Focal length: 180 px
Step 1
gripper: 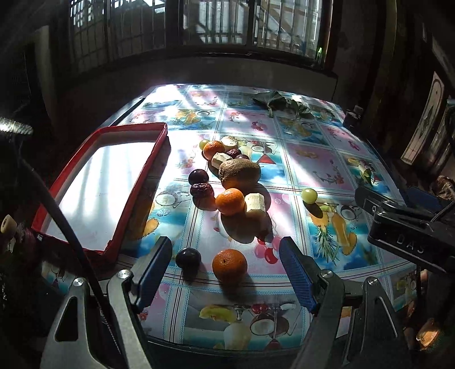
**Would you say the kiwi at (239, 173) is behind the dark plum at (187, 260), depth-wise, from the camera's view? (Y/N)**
Y

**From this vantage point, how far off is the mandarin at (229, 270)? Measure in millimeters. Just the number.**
155

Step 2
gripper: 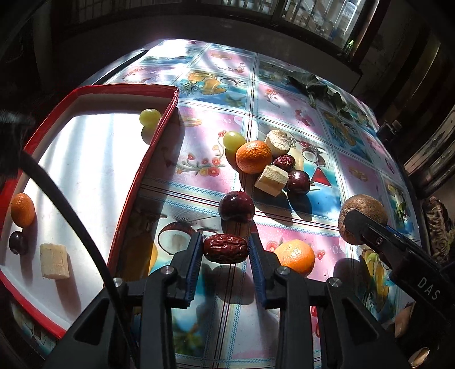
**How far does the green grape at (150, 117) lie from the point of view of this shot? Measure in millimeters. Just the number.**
175

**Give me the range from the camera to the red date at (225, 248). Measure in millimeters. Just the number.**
109

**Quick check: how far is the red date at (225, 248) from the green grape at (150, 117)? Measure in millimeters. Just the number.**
164

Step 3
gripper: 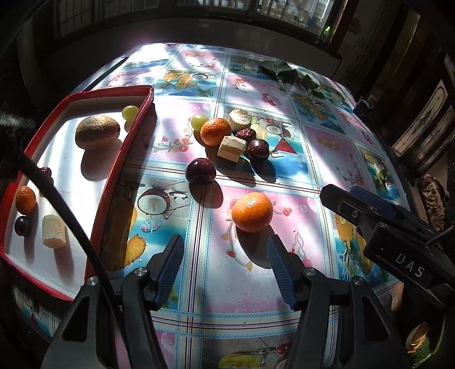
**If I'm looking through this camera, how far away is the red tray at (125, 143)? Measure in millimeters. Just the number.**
157

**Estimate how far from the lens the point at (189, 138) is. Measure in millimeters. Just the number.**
214

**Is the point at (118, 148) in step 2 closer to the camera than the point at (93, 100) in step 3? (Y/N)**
Y

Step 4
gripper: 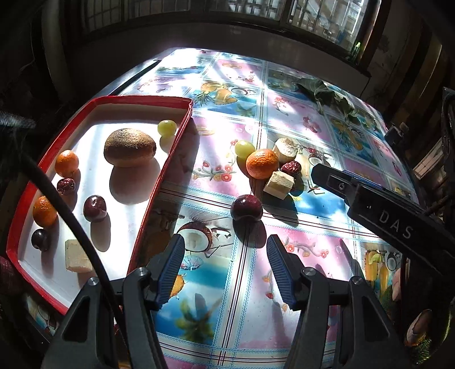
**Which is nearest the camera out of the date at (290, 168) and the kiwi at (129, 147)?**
kiwi

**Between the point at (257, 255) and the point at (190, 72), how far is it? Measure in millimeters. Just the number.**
416

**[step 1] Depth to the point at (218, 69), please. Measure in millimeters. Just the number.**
1111

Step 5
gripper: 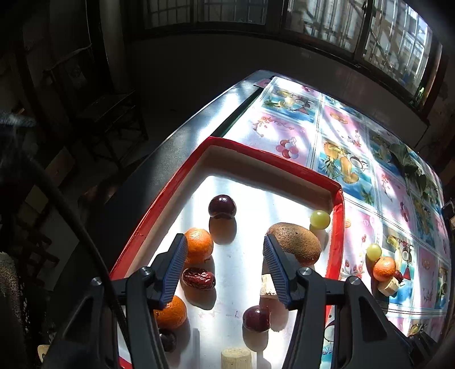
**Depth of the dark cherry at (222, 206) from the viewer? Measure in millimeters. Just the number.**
185

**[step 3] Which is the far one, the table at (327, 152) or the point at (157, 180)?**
table at (327, 152)

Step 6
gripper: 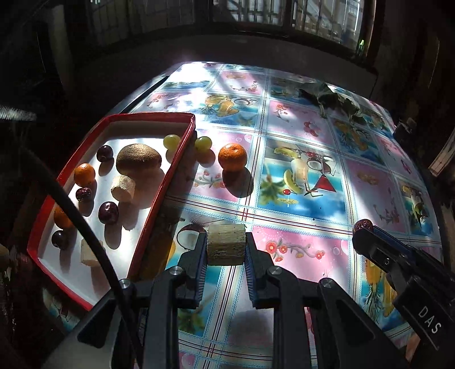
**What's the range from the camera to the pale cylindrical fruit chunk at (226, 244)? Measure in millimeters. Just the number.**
105

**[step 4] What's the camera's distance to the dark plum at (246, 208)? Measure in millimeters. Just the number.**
156

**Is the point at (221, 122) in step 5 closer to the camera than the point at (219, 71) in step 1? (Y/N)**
Y

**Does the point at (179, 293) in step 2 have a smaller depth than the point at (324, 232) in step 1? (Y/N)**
Y

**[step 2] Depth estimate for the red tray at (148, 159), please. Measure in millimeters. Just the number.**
141

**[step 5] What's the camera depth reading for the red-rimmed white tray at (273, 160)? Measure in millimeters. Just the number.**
226

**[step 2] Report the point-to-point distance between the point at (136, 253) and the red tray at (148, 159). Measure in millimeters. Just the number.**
81

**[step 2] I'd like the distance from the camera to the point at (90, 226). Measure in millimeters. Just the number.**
121

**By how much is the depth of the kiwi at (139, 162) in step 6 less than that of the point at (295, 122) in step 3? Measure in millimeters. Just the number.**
83

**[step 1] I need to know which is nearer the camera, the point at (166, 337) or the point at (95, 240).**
point at (166, 337)

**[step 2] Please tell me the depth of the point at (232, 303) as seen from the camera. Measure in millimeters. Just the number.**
119

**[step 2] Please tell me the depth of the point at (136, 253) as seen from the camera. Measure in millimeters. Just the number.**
124

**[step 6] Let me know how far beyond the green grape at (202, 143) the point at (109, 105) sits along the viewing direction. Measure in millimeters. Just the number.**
849

